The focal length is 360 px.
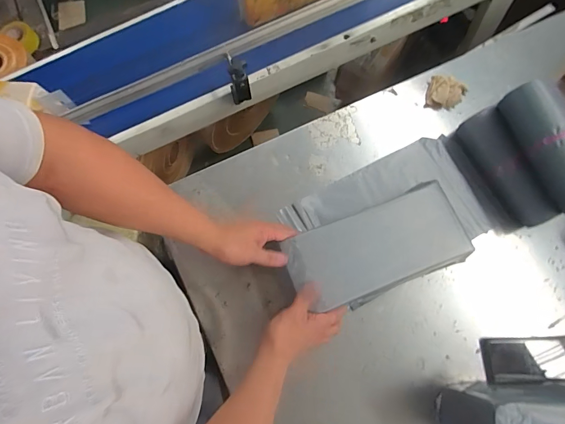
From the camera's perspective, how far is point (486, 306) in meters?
0.69

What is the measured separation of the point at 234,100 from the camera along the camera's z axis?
3.190 feet

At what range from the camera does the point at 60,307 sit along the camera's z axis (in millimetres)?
246

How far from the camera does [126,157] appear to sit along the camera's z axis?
456 mm

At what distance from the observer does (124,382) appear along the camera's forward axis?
0.27 metres

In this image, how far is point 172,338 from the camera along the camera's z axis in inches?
14.36

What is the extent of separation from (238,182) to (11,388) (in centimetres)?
54.6

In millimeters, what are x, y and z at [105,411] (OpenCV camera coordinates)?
(-119, 133, 238)

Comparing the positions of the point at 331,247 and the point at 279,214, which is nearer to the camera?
the point at 331,247

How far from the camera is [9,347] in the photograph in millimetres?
201

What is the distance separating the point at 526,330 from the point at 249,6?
37.28 inches

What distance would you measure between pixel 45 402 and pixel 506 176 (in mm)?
758

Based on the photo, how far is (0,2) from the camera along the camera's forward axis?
5.077 feet

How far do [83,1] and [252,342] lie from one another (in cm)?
209.0

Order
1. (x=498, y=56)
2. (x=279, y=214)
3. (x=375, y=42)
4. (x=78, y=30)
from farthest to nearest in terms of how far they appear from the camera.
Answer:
1. (x=78, y=30)
2. (x=375, y=42)
3. (x=498, y=56)
4. (x=279, y=214)

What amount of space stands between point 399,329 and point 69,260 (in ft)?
1.83

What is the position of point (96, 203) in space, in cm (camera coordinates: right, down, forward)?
(-22.5, -1.0, 43.0)

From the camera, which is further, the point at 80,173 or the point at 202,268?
the point at 202,268

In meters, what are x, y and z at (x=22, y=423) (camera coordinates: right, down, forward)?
(-0.136, 0.111, 0.184)

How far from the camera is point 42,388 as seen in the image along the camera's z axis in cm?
20.5

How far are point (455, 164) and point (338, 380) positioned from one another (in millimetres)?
480

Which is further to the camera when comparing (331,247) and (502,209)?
(502,209)

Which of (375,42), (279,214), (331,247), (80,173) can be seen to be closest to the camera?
(80,173)
